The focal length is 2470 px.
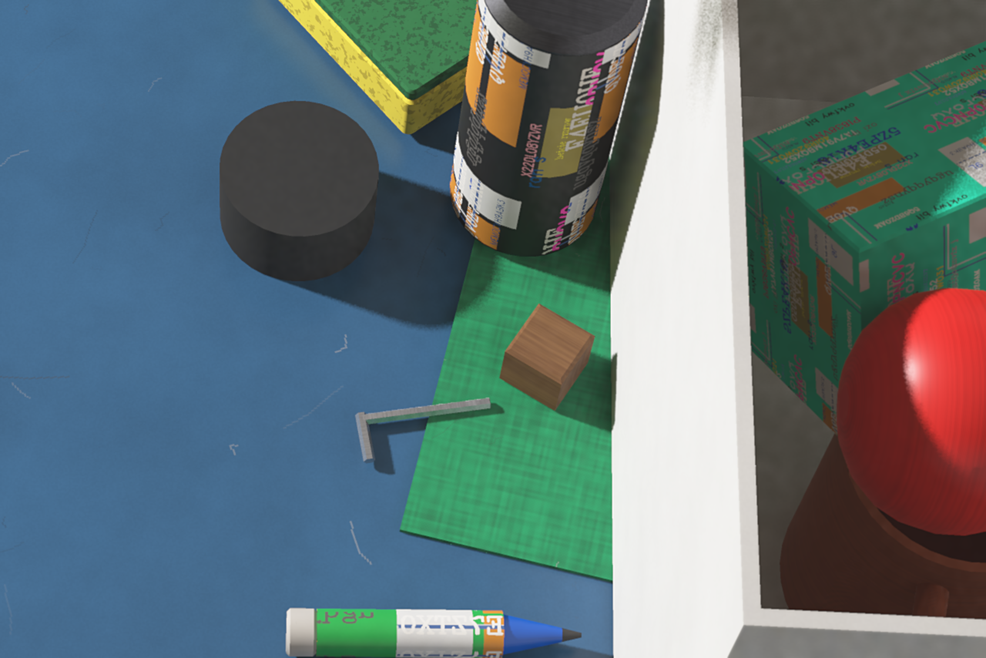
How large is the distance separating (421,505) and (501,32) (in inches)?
6.49

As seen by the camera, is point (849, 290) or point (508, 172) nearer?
point (849, 290)

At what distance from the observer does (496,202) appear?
84.4 cm

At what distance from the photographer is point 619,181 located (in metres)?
0.86

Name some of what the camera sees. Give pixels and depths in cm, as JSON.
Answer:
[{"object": "hex key", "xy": [408, 414], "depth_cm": 83.9}, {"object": "can", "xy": [540, 118], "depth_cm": 79.3}]

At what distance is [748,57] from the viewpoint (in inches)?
35.09

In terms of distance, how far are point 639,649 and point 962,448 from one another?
15.0 centimetres

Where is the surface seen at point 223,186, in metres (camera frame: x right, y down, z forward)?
(-0.092, -0.049, 0.843)

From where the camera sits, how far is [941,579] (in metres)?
0.73

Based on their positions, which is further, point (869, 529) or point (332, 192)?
point (332, 192)

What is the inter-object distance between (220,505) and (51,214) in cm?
12.7

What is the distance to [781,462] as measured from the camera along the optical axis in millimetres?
843

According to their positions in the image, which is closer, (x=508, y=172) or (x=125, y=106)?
(x=508, y=172)

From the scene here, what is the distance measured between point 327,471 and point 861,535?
0.19 metres

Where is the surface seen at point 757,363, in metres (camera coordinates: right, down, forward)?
(0.092, 0.012, 0.861)

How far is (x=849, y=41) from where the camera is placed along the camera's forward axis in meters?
0.88

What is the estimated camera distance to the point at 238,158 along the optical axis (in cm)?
84.9

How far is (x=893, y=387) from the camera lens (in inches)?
25.40
